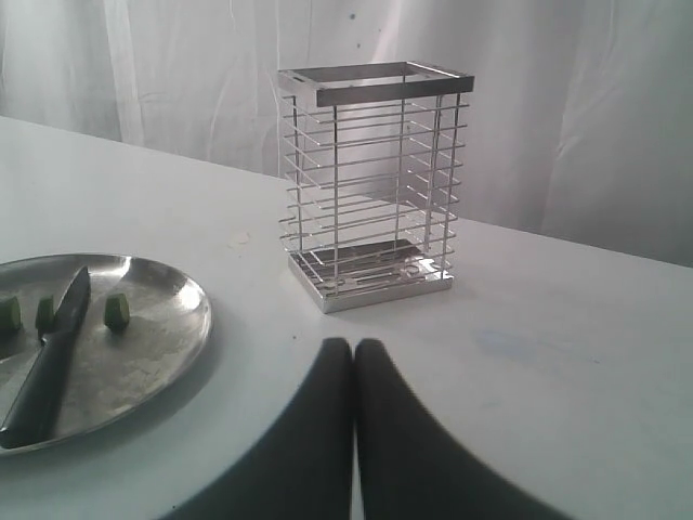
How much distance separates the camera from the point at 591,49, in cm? Approximately 64.4cm.
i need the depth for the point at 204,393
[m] Its depth is about 0.399m.
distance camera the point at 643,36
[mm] It's about 615mm away.
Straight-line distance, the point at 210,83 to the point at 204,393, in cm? My estimate is 68.1cm.
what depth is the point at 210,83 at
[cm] Close to 94.4cm.
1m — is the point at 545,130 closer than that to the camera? yes
